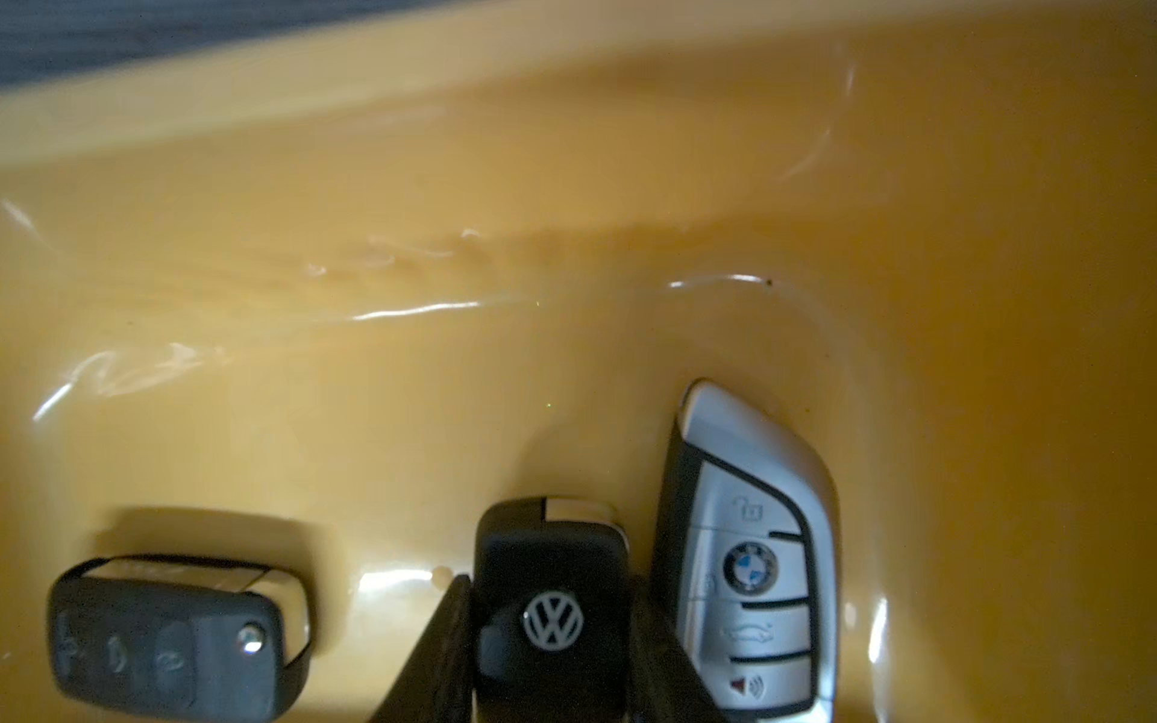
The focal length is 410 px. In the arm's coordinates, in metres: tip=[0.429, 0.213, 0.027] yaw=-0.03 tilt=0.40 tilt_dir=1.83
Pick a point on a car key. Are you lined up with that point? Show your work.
Car key: pixel (554, 550)
Going straight down, the gripper lands at: (563, 594)
Gap right in the picture ~ -0.001 m
Gap up in the picture ~ 0.019 m
Picture right, in the arm's axes = (cos(yaw), sin(yaw)) = (cos(-0.03), sin(-0.03)) = (1.000, -0.030)
Picture up, in the arm's axes = (-sin(yaw), cos(yaw)) = (0.030, 1.000)
Move = gap right * picture right + gap up * picture up = -0.001 * (1.000, -0.030) + 0.019 * (0.030, 1.000) = (0.000, 0.019) m
Goal = tip + move = (0.429, 0.213) + (0.000, 0.019) = (0.429, 0.232) m
Length of the move = sqrt(0.000**2 + 0.019**2) = 0.019 m
Lined up (within 0.02 m)? 0.019 < 0.02, so yes
